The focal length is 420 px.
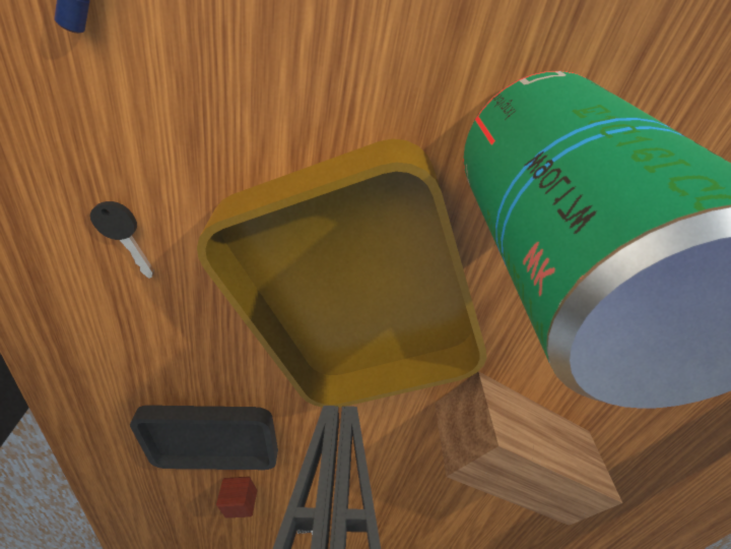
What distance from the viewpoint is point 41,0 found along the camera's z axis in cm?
16.1

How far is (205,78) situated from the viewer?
0.178 m

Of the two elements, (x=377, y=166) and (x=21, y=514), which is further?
(x=21, y=514)

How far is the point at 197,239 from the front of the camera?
0.748 ft

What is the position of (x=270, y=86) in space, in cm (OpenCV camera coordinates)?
(-4.1, -8.0, 18.1)

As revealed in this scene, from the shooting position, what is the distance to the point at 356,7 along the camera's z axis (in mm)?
163

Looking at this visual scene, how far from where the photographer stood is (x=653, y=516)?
0.444 meters

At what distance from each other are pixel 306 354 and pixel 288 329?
25 mm

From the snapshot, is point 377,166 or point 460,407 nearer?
point 377,166

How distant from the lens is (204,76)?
7.00 inches

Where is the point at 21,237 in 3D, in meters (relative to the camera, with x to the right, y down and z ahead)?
(-0.185, -0.020, 0.226)

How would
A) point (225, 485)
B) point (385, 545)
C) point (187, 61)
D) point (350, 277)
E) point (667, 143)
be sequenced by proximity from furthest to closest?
point (385, 545)
point (225, 485)
point (350, 277)
point (187, 61)
point (667, 143)

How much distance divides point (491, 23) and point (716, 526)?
0.579 metres

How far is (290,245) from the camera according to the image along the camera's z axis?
0.227 metres

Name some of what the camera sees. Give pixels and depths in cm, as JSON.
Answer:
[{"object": "can", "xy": [609, 239], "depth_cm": 9.4}, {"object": "block", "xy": [522, 451], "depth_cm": 26.4}, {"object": "key", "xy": [120, 230], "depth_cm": 22.0}, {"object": "cube", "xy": [237, 497], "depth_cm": 37.1}, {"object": "tray", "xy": [349, 276], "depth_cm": 24.0}]

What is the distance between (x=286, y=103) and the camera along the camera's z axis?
0.185m

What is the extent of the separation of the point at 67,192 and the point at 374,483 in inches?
13.35

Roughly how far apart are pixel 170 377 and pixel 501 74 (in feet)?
0.916
